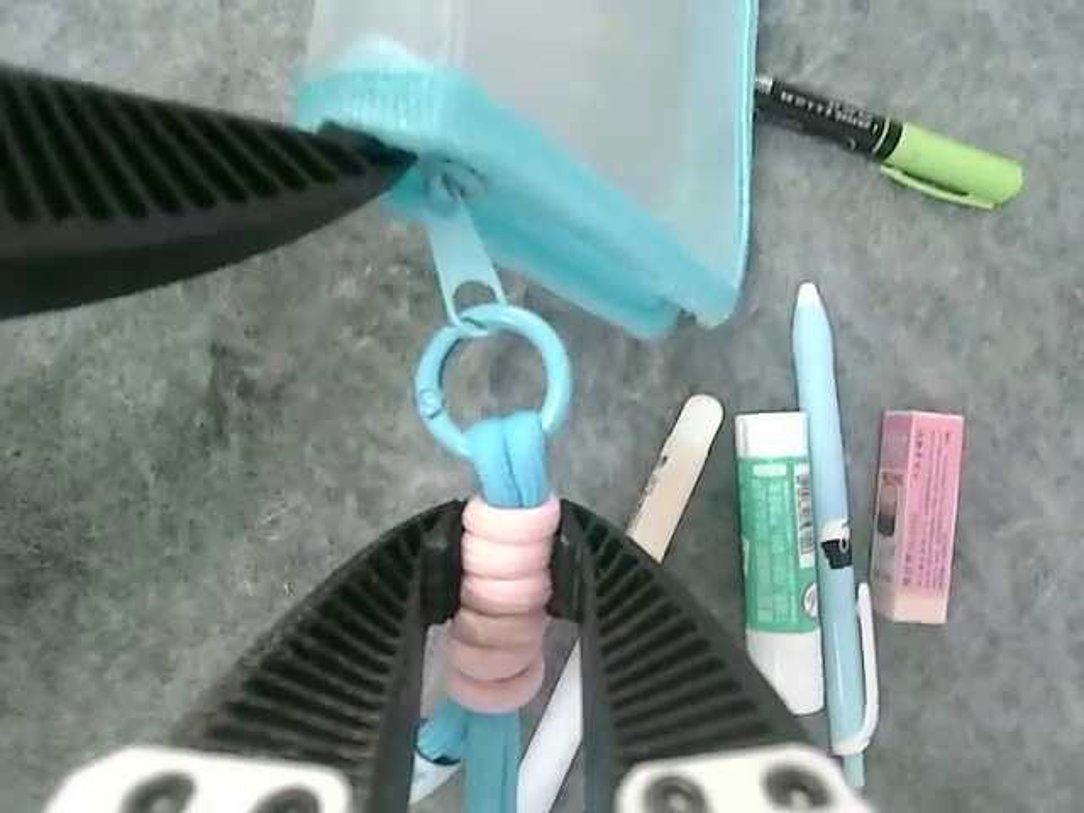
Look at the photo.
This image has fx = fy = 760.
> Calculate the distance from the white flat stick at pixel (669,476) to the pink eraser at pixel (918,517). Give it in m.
Best guess: 0.072 metres.
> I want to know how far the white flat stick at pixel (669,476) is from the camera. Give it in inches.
8.6 inches from the camera.
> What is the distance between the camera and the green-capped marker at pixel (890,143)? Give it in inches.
About 9.1 inches.
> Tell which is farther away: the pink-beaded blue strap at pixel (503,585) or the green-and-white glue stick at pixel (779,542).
The green-and-white glue stick, I'd say.
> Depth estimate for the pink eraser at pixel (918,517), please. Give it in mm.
220 millimetres or so.
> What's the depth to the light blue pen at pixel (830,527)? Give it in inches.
Somewhere near 8.6 inches.
